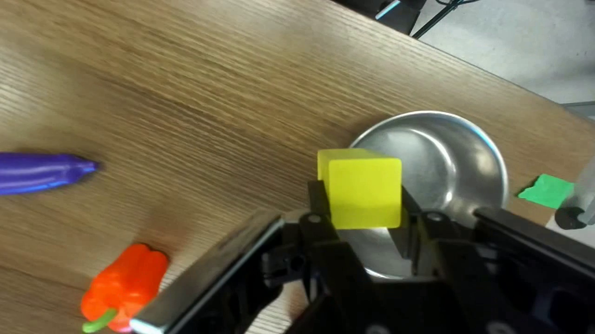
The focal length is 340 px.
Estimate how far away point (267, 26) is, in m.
0.24
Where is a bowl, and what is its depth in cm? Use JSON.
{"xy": [455, 179], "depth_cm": 27.0}
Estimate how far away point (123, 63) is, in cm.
24.8
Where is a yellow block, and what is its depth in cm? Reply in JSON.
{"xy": [358, 172], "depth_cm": 14.3}
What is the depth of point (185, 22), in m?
0.24
